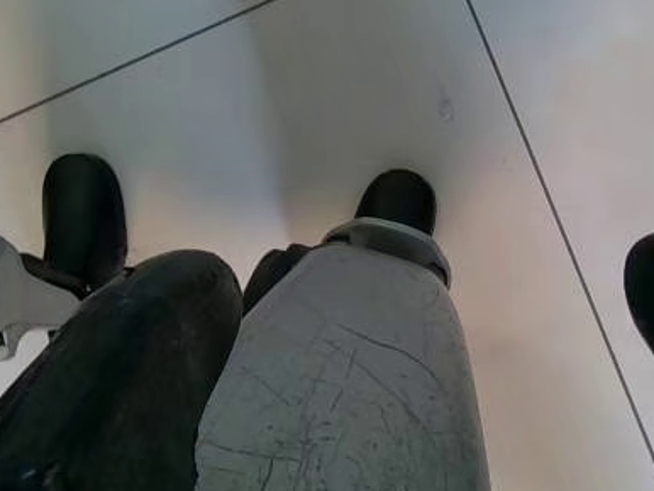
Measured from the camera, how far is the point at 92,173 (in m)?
0.627

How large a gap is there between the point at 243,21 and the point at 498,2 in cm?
22.7

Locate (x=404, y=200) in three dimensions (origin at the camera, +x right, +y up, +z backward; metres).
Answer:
(0.067, 0.039, -0.584)

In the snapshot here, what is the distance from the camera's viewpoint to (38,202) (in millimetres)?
648

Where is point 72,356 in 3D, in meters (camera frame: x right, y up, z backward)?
(-0.025, -0.011, -0.070)

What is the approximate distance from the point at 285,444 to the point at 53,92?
58.9cm

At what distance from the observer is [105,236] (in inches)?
24.55

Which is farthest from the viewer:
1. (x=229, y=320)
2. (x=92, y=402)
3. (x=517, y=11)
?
(x=517, y=11)

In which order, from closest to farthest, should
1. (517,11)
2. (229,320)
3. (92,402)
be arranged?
(92,402)
(229,320)
(517,11)

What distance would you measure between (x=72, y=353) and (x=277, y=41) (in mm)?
568

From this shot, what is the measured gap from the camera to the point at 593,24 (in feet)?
1.893

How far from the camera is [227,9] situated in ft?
1.990

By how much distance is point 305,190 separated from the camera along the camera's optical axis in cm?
61.9

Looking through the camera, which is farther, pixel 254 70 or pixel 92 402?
pixel 254 70

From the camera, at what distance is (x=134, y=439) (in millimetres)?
70

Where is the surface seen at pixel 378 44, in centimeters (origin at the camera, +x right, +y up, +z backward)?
(4.6, 17.8, -59.6)

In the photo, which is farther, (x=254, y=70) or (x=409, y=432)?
(x=254, y=70)

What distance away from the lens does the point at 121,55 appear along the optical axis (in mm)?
620

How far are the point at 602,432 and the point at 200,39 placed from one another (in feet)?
1.686

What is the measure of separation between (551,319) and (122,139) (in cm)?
42.2

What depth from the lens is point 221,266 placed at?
0.101 metres

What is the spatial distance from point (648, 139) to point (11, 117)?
1.888ft
